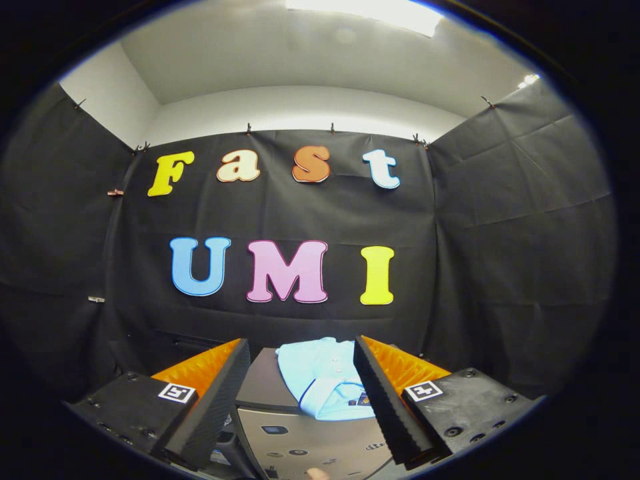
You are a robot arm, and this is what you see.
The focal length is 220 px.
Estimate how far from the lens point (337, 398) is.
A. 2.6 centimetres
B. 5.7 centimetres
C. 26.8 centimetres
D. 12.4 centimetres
C. 26.8 centimetres

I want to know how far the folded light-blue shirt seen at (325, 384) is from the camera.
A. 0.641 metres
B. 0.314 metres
B. 0.314 metres

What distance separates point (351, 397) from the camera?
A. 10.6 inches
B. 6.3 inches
A. 10.6 inches

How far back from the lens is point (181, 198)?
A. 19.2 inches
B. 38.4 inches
B. 38.4 inches

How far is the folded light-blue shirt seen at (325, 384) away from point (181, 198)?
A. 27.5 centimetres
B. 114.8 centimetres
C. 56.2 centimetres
B. 114.8 centimetres

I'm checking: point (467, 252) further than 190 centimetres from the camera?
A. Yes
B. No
B. No

